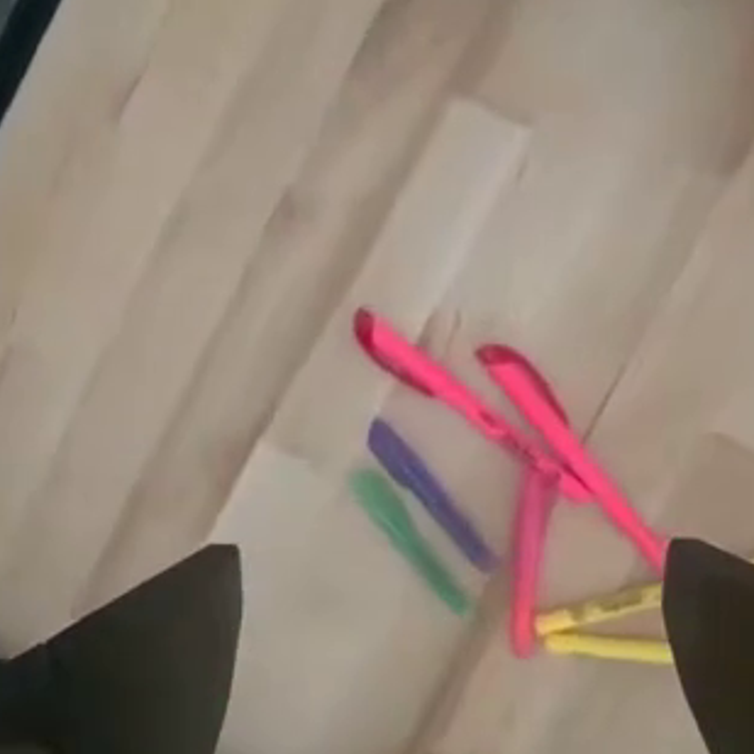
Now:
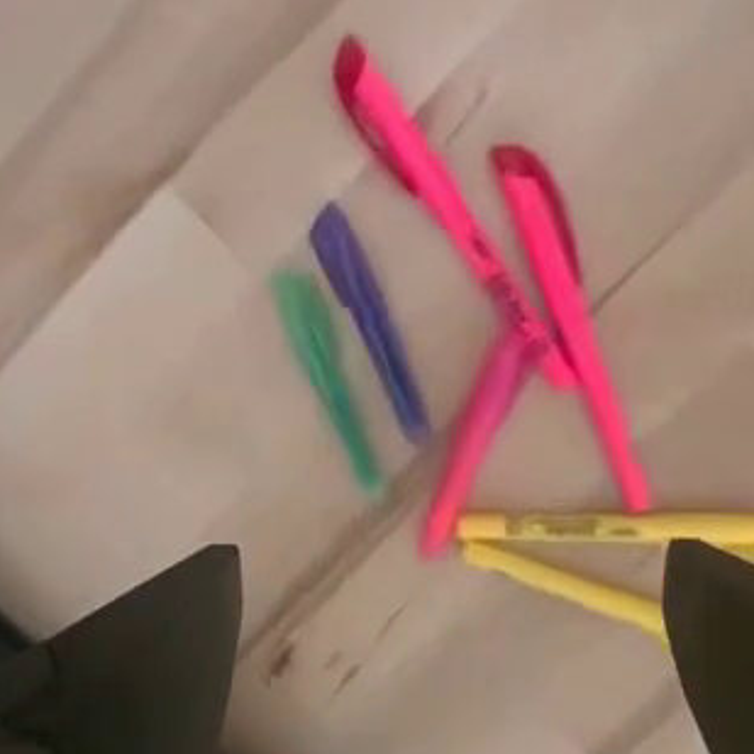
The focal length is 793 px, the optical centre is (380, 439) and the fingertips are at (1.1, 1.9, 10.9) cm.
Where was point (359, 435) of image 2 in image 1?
[442, 576]
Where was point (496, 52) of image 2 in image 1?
[463, 284]
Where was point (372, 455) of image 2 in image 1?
[456, 588]
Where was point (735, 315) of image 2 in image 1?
[693, 413]
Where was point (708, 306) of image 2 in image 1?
[670, 411]
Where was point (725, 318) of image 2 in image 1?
[686, 417]
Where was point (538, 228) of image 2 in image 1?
[525, 394]
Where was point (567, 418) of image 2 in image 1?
[592, 522]
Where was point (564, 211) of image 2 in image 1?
[541, 377]
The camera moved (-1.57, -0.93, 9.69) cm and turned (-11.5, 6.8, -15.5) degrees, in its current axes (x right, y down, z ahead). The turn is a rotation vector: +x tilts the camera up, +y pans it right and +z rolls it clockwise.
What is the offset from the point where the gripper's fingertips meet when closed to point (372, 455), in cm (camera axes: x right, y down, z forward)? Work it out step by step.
In image 1: (456, 588)
Lens distortion: small
Without the rotation = (456, 588) rotated by (11.5, -6.8, 15.5) degrees = (341, 431)
Parallax in x = 341 - 372 = -31 px
Pixels from centre = 341 - 380 = -39 px
Depth = (focal length * move right - pixels from centre * move ahead) / parallax = (793 * (-1.57) - (-39) * 9.69) / (-31) = (-1245.01 - (-377.91)) / (-31) = -867.1 / (-31) = 28.0 cm
Right of the camera = (x - centre x) * depth / focal length = (372 - 380) * 28.0 / 793 = -0.3 cm
Down from the camera = (y - centre y) * depth / focal length = (455 - 439) * 28.0 / 793 = 0.6 cm
From the fingertips = (right, down, depth) - fingertips = (-0.3, 0.6, 28.0) - (1.1, 1.9, 10.9) = (-1.4, -1.3, 17.1) cm
Between the fingers? no
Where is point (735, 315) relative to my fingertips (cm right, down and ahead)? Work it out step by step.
In image 1: (693, 413)
Lens distortion: small
Without the rotation = (693, 413) rotated by (11.5, -6.8, 15.5) degrees = (610, 328)
Parallax in x = 610 - 735 = -125 px
Pixels from centre = 610 - 380 = 230 px
Depth = (focal length * move right - pixels from centre * move ahead) / parallax = (793 * (-1.57) - 230 * 9.69) / (-125) = (-1245.01 - 2228.7) / (-125) = -3473.71 / (-125) = 27.8 cm
Right of the camera = (x - centre x) * depth / focal length = (735 - 380) * 27.8 / 793 = 12.4 cm
Down from the camera = (y - centre y) * depth / focal length = (315 - 439) * 27.8 / 793 = -4.3 cm
From the fingertips = (right, down, depth) - fingertips = (12.4, -4.3, 27.8) - (1.1, 1.9, 10.9) = (11.3, -6.2, 16.9) cm
Between the fingers? no
